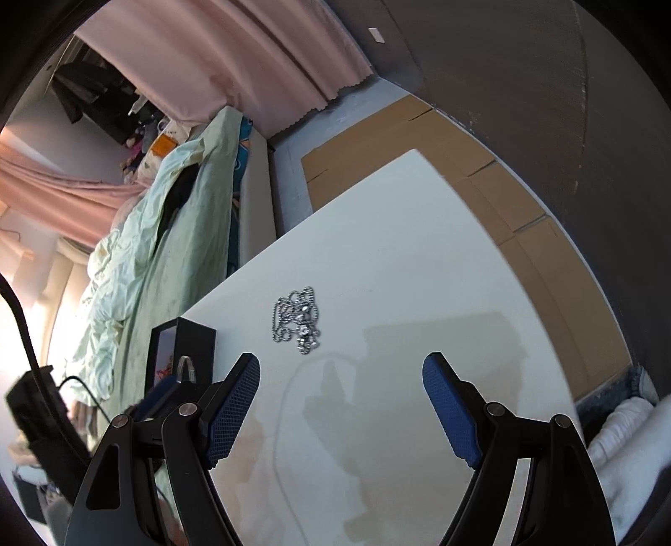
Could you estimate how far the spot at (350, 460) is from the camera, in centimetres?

16.6 centimetres.

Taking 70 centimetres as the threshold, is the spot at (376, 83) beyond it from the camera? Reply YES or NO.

YES.

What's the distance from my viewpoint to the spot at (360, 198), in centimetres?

25.3 centimetres.

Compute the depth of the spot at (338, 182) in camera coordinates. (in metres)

0.976 metres.

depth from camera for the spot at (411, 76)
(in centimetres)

79.8 centimetres.

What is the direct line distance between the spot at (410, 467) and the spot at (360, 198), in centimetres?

24.4 centimetres.

